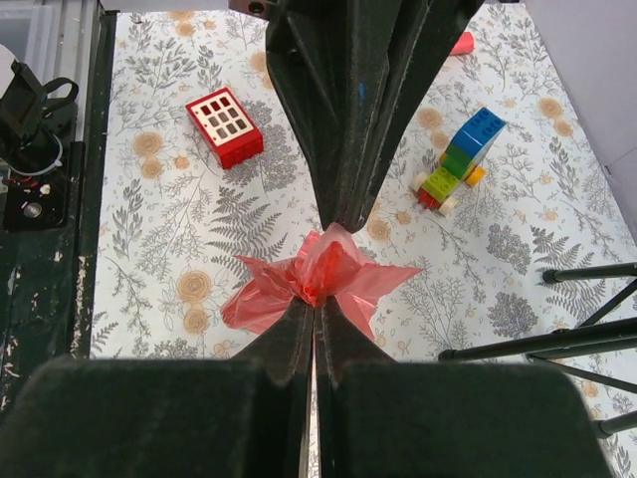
lens-to-surface at (450, 333) distance (centimetres): 46
the surface at (287, 104) vs the surface at (209, 232) nearer: surface at (287, 104)
viewer distance to the surface at (205, 400) (centimetres): 3
the surface at (34, 354) → the surface at (287, 104) length (centimetres): 44
depth to the surface at (133, 125) (centimetres): 54
the surface at (317, 298) distance to camera (centimetres): 13
spatial distance the surface at (317, 298) to the surface at (209, 232) (centimetres): 38
